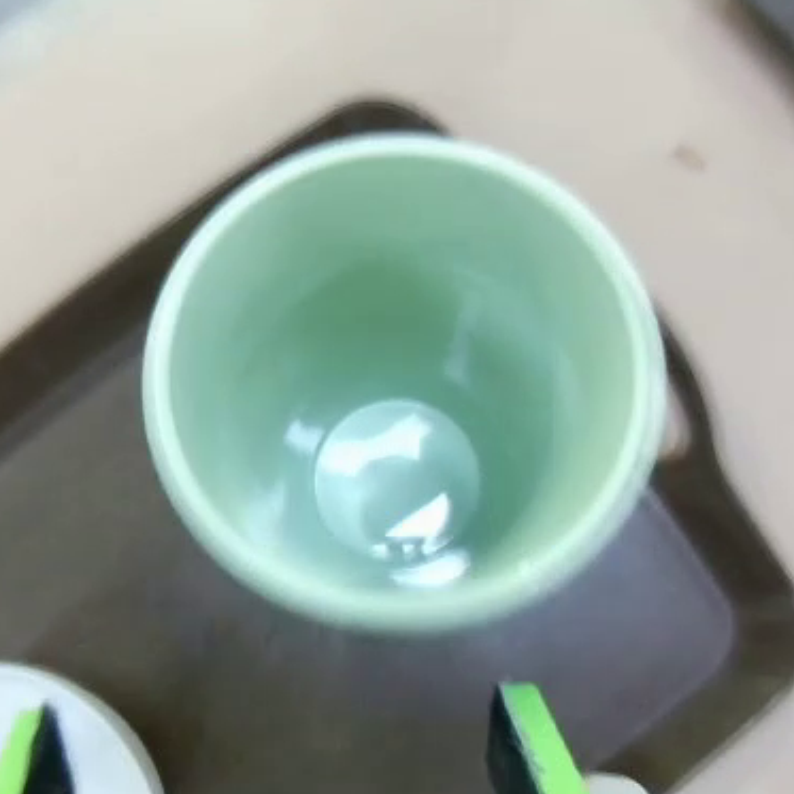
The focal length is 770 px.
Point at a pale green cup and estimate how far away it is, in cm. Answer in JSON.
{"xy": [405, 350], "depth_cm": 22.8}
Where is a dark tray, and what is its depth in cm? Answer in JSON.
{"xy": [13, 531], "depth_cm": 30.1}
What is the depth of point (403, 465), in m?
0.281
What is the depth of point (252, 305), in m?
0.162
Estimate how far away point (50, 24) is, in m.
0.337
